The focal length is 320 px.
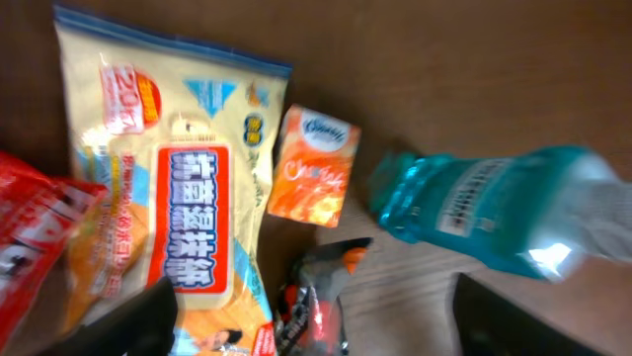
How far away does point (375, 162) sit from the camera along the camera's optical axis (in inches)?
10.52

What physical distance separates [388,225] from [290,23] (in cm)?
17.5

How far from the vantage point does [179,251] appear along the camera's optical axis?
7.23 inches

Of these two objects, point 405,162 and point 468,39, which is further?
point 468,39

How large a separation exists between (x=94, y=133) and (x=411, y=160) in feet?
0.75

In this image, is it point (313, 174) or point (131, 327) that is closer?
point (131, 327)

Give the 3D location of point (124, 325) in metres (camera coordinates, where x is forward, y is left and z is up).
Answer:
(0.068, 0.041, -0.031)

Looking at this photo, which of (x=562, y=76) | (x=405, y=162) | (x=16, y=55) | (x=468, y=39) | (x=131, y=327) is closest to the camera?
(x=131, y=327)

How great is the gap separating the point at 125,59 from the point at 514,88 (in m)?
0.33

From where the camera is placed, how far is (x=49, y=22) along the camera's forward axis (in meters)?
0.20

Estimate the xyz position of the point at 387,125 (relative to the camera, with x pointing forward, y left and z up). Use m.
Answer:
(0.271, -0.060, 0.045)

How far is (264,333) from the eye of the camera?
0.20 metres

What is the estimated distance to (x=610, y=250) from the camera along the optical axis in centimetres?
12.5

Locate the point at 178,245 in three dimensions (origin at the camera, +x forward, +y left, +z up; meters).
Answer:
(0.185, 0.080, -0.039)

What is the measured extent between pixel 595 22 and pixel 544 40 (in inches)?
3.19

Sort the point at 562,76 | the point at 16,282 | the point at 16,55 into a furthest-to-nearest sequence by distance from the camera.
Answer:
the point at 562,76, the point at 16,55, the point at 16,282

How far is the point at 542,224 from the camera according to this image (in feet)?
0.47

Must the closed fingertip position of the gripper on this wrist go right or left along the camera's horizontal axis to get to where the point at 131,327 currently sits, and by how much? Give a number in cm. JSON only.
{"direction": "left", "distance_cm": 4.0}

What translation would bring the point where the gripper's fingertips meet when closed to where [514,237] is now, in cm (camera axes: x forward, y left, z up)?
(5.5, -9.4, 0.6)

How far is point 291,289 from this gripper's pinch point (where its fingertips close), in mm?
149

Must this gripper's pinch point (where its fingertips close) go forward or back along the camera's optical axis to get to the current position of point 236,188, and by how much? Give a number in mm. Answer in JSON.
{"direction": "forward", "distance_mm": 94}

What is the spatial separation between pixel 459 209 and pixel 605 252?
0.228 ft

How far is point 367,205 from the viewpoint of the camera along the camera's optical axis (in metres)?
0.27

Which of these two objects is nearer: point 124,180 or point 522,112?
point 124,180

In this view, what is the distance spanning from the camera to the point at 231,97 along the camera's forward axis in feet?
0.66

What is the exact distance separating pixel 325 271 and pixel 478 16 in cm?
27.5

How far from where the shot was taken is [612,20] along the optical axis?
14.03 inches
